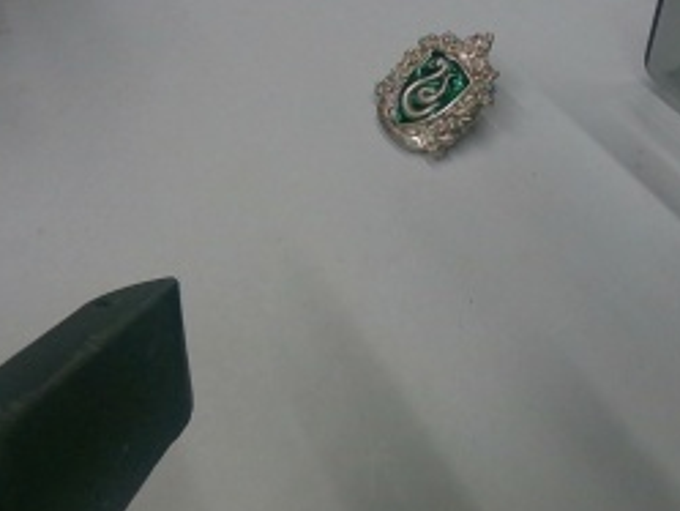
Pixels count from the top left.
how far away is the badge at [432, 91] from the camera in this shot
No need to be exact. Answer: 0.17 meters
What depth does the camera see pixel [473, 244] at? No need to be exact. Answer: 0.15 meters
From the camera, how far is pixel [405, 58]? No need to be exact. Answer: 0.18 meters
Compute the depth of pixel [506, 334] in camera coordinates. No need to be exact. Answer: 0.14 meters
Is it pixel [624, 345] or pixel [157, 230] that's farther from the camera? Answer: pixel [157, 230]
Please verify whether the lens is less than 0.3 meters from pixel [533, 463]. Return a boolean. Answer: true
What's the range from the camera to pixel [107, 47]? No need to be exact. Answer: 0.22 meters
